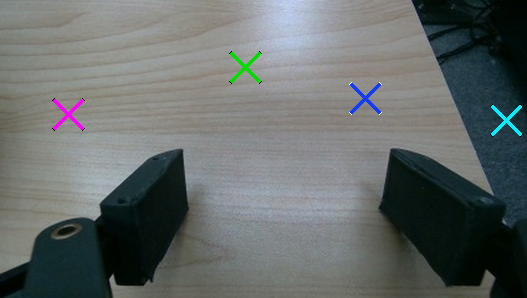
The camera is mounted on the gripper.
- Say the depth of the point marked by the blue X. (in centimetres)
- Approx. 13 cm.
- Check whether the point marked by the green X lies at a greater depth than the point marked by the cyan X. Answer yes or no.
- No.
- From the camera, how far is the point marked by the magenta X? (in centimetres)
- Approx. 13 cm.
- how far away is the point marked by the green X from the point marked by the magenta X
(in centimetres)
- Approx. 9 cm.
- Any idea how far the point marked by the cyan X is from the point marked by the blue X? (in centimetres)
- Approx. 112 cm.
